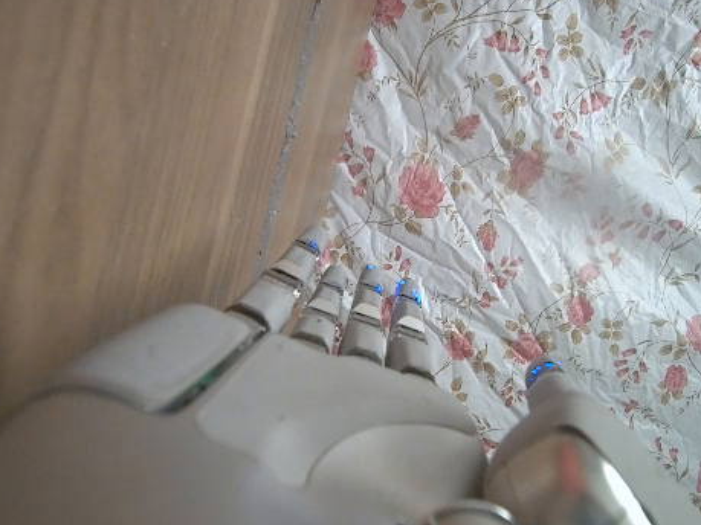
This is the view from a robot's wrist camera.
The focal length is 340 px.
What distance is the surface at (478,161) from the camera at (millimeters)?
Answer:
539
Please tell me the depth of the surface at (399,185) as seen from the camera. Answer in millimeters.
Answer:
545
Please tell me the depth of the surface at (665,425) as seen from the camera. Answer in millimeters.
Answer:
528
What is the depth value of the surface at (426,232) (millimeters)?
Answer:
543
distance from camera to the surface at (58,77) (millimeters)?
Answer:
104
Let me know the depth of the surface at (81,345). Answer in millimeters.
Answer:
134
need distance the surface at (81,345) to the surface at (478,161)
Answer in millimeters.
Answer:
537
